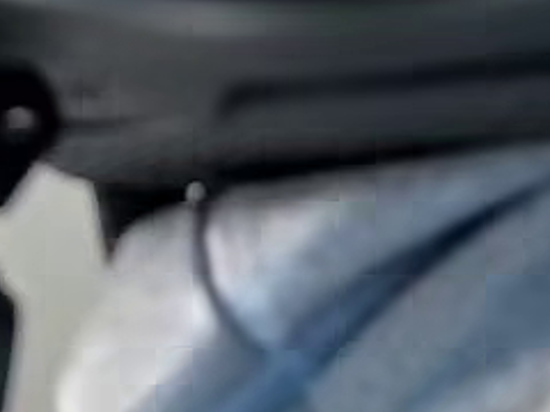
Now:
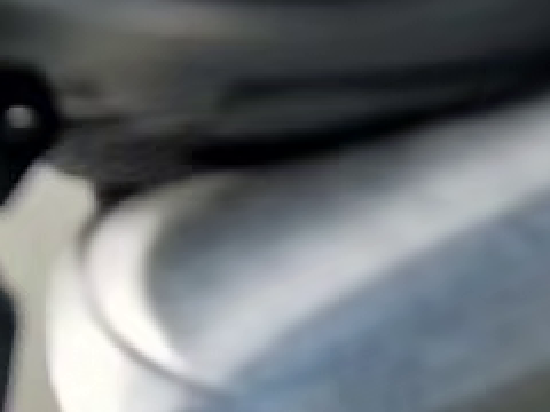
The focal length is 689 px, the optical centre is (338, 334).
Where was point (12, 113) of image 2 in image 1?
on the gripper
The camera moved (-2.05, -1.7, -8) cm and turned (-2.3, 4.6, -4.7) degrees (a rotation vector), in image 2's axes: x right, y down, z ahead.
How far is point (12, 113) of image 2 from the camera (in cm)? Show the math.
In image 1: it moves with the camera, so can't triangulate
Estimated depth ≈ 5.9 cm
